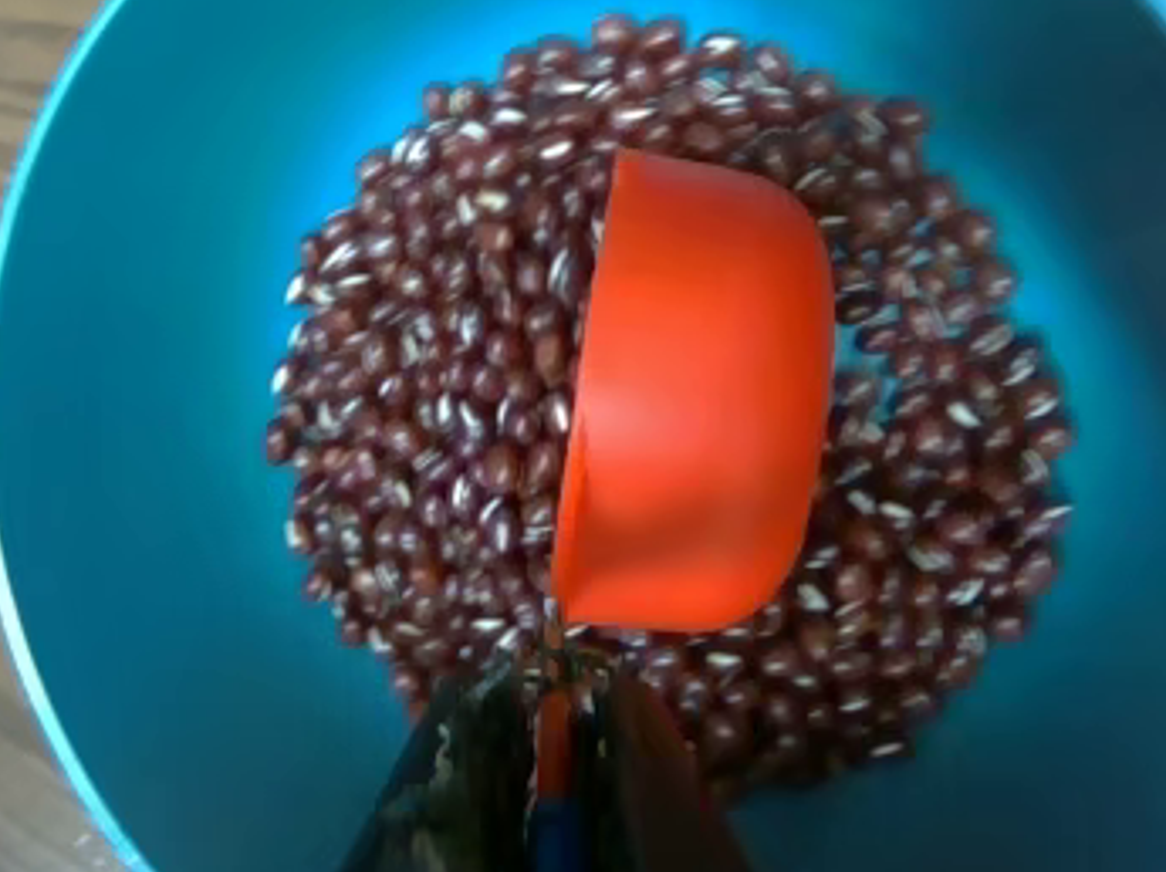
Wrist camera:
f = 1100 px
> From the image, estimate how long the orange scoop really is.
56 mm
> check: width of the orange scoop < 12 mm?
no
> Guess how far the orange scoop is from the lens.
122 mm
